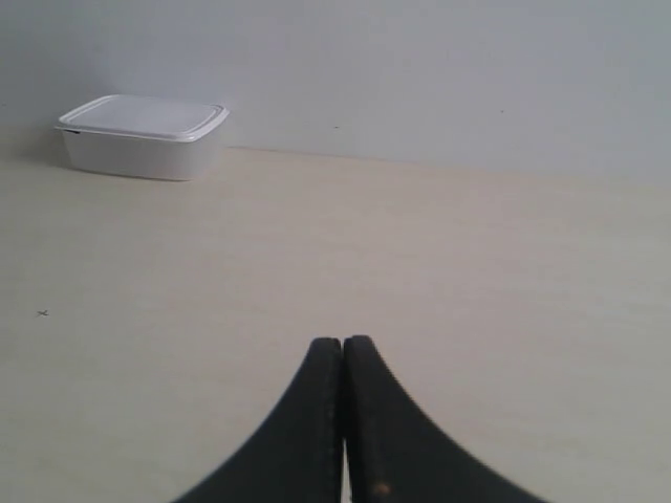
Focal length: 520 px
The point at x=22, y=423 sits 32.9 cm from the camera.
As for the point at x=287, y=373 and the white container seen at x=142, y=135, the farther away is the white container seen at x=142, y=135.
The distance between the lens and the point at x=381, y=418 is 8.2 cm.
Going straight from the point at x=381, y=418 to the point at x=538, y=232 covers 51.7 cm.
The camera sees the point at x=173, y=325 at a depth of 40.9 cm.
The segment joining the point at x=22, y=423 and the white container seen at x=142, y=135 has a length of 35.6 cm.
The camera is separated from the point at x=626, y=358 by 39.6 cm.
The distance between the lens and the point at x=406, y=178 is 65.4 cm.
